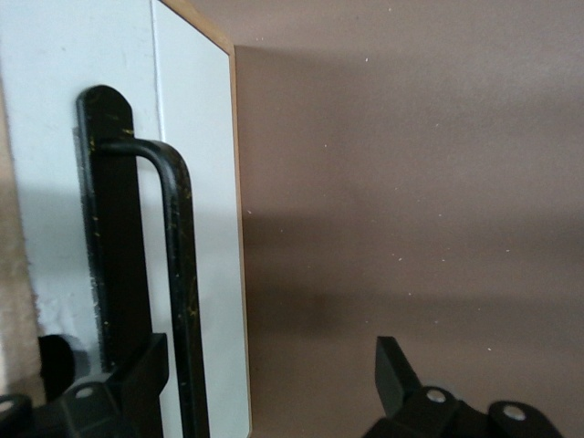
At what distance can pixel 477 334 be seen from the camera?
280 millimetres

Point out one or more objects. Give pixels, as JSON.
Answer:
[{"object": "black wire handle", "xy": [180, 265]}]

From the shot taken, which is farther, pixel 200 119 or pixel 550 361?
pixel 550 361

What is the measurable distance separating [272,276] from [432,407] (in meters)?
0.217

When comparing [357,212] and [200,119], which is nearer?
[200,119]

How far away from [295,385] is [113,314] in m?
0.223

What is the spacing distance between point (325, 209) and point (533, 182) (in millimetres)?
154

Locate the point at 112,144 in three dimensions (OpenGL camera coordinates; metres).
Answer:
(-0.070, 0.030, -0.135)

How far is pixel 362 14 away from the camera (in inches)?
10.30

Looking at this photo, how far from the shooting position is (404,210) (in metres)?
0.277

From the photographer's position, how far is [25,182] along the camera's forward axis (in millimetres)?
111

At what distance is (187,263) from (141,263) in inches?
1.34

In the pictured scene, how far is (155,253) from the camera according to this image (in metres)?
0.174

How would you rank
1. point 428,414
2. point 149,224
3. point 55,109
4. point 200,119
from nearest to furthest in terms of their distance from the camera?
1. point 428,414
2. point 55,109
3. point 149,224
4. point 200,119

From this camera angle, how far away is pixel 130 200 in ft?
0.498

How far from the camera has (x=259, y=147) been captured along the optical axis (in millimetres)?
293

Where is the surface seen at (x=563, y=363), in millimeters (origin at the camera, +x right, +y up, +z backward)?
(206, -108, -270)

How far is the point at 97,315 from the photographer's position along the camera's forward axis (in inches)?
5.50
